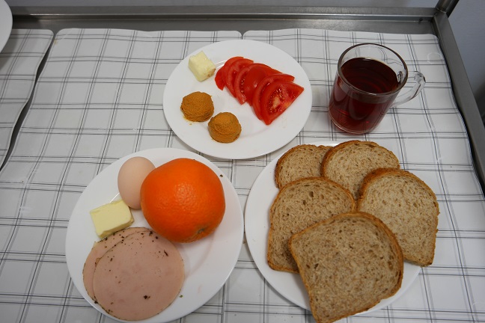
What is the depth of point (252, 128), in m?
0.425
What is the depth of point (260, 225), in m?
0.349
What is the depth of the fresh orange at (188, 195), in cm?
33.1
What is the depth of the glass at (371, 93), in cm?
39.4
